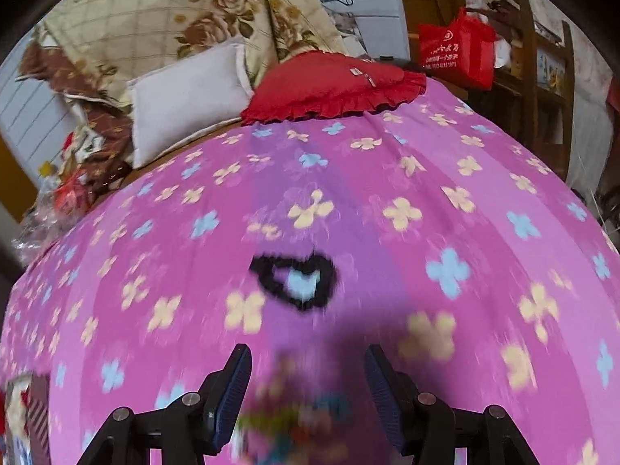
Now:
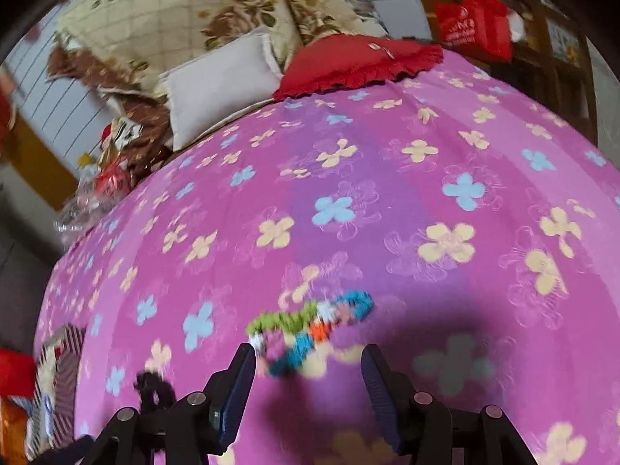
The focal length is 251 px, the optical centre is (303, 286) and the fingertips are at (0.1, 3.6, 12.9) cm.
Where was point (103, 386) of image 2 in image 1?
[78, 447]
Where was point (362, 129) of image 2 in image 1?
[338, 177]
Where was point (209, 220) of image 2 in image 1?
[171, 279]
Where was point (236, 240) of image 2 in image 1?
[202, 312]
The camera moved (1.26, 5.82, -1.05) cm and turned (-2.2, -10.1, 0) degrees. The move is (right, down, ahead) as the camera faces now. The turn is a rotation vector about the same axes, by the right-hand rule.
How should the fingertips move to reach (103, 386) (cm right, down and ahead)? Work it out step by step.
Match in image 1: (78, 447)
Lens distortion: too large to triangulate
Depth ≈ 20.9 cm
Right of the camera ≈ -23.6 cm
Down from the camera ≈ 11.8 cm
From the fingertips = (right, down, depth) - fingertips = (-23.6, 11.8, 20.9) - (0.1, 3.6, 12.9) = (-23.7, 8.2, 8.0) cm
Between the fingers? no
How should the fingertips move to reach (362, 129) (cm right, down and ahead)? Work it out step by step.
Match in image 1: (338, 177)
Lens distortion: too large to triangulate
Depth ≈ 25.1 cm
Right of the camera ≈ 7.0 cm
Down from the camera ≈ -18.7 cm
From the fingertips = (right, down, depth) - fingertips = (7.0, -18.7, 25.1) - (0.1, 3.6, 12.9) = (6.9, -22.3, 12.2) cm
Between the fingers? no
